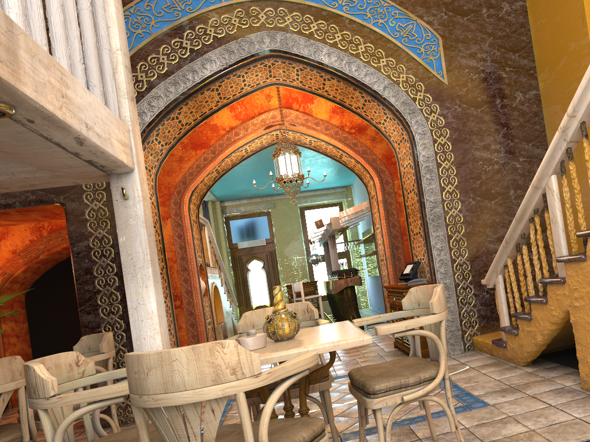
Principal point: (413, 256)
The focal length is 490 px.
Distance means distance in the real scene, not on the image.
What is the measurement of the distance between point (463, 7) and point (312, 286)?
11326 millimetres

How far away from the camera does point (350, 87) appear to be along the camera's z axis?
6941mm

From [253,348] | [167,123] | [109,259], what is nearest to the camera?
[253,348]

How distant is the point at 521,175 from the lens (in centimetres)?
721

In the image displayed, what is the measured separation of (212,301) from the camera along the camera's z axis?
33.8 feet

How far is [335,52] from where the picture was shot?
6547 millimetres

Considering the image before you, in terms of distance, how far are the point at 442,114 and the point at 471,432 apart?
4.66m

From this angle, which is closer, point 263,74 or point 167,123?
point 167,123

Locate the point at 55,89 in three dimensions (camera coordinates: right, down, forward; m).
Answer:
(-2.02, -0.93, 2.75)

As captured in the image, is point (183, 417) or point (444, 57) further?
point (444, 57)

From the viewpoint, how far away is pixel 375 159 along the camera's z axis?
9955 mm

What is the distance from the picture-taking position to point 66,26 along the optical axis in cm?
326

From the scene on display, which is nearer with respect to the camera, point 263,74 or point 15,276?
point 263,74

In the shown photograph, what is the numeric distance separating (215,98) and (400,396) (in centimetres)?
565

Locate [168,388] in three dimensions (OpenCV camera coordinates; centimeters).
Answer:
(-92, 50, 187)

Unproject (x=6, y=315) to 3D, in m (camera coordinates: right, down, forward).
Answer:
(-7.01, 1.03, 8.47)

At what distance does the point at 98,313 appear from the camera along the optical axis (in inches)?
230

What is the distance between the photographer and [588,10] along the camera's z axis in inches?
240

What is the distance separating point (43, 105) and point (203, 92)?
4.18 m

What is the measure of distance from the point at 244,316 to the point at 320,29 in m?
4.43

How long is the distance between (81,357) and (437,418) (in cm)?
265

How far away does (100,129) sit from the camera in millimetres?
3379

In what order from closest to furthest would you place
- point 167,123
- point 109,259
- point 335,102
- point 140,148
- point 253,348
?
point 253,348 < point 140,148 < point 109,259 < point 167,123 < point 335,102
